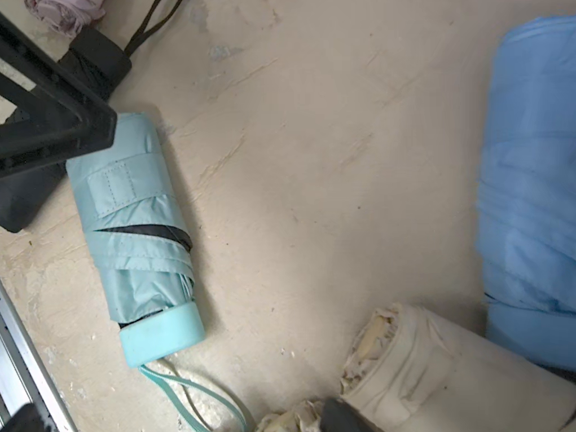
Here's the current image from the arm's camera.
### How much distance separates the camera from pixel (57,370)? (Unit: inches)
10 in.

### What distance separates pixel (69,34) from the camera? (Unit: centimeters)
About 29 cm from the camera.

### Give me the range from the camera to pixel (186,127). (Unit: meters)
The depth is 0.28 m.

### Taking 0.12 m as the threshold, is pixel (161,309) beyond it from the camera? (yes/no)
Yes

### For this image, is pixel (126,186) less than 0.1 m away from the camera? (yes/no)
No

